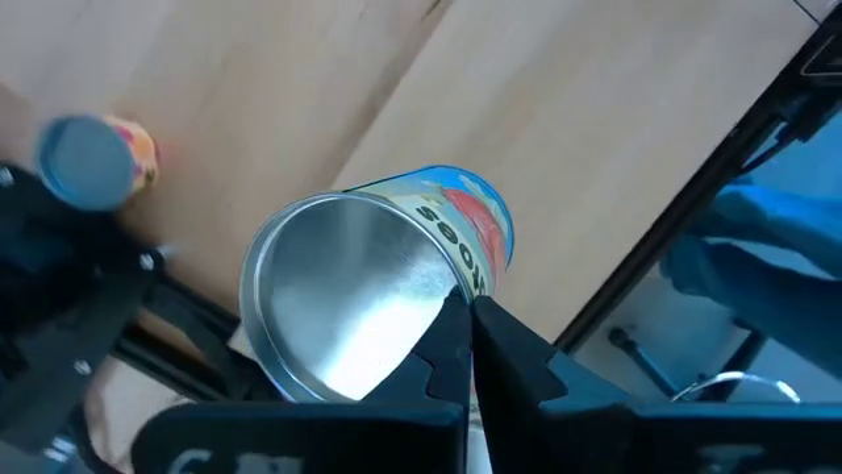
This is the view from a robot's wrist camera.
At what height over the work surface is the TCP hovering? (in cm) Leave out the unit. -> 18.3
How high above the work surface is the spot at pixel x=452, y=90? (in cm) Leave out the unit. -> 0.0
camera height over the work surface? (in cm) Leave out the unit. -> 28.3
